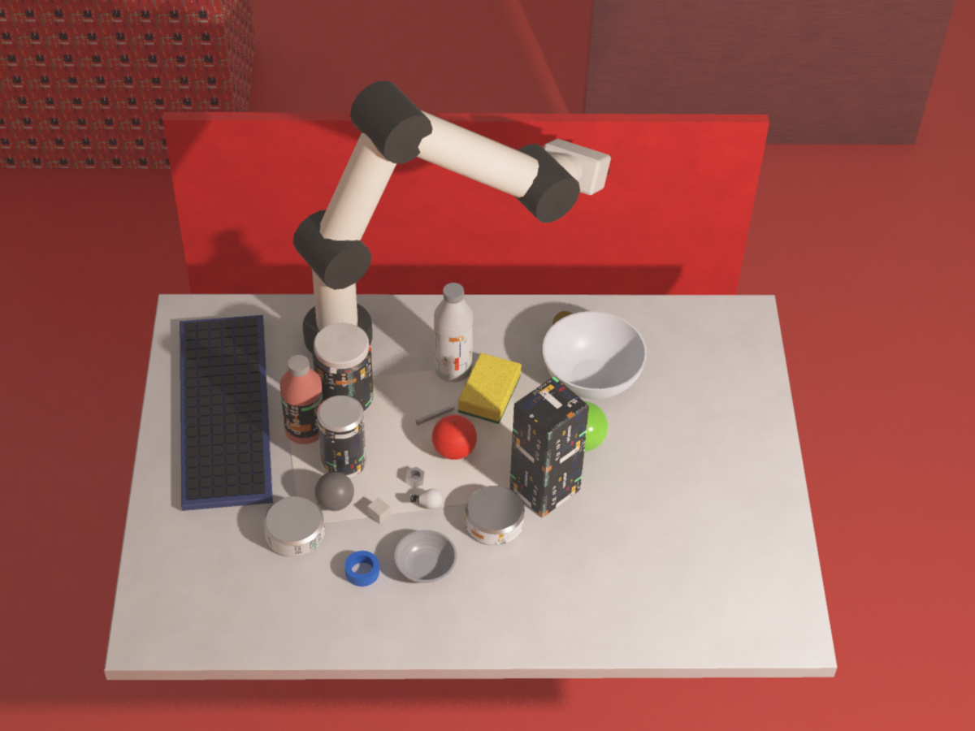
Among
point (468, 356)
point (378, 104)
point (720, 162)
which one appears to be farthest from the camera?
point (720, 162)

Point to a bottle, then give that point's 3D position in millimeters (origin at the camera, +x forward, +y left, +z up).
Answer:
[301, 400], at (2481, 269, -51)

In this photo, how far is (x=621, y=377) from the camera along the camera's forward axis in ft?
8.678

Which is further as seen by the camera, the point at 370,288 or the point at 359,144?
the point at 370,288

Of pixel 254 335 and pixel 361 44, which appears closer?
pixel 254 335

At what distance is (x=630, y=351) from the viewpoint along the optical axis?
2.653m

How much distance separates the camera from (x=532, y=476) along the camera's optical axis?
2436mm

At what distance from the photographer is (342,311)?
2607 millimetres

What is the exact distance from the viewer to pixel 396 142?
240.3 centimetres

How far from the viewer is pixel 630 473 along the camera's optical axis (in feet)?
8.326

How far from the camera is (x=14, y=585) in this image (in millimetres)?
3318

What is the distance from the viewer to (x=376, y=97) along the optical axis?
241.3 centimetres

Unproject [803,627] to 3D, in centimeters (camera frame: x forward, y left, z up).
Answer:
(237.4, -43.6, -36.1)

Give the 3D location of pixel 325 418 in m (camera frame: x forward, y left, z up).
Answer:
(2.436, 0.229, -0.075)

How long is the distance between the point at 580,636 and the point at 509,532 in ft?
0.594

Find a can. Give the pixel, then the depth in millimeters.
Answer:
[342,435], 2435 millimeters

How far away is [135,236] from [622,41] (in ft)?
3.921

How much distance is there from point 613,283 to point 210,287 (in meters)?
0.741

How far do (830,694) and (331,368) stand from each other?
1.263 m
